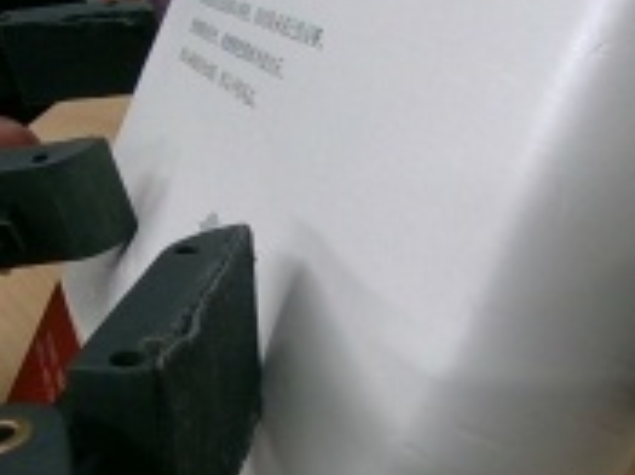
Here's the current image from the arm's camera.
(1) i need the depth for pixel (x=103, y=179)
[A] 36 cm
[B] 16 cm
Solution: B
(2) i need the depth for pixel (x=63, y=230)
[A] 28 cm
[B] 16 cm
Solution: B
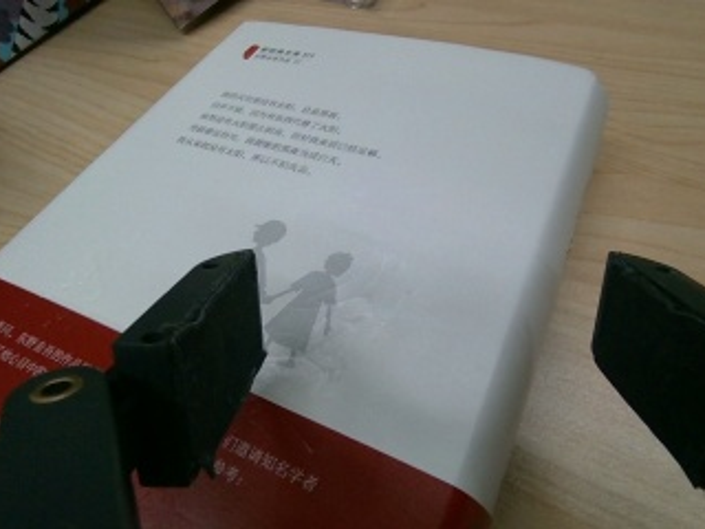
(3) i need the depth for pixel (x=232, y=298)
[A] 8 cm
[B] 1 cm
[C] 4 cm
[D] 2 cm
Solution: A
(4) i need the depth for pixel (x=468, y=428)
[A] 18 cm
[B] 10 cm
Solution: B
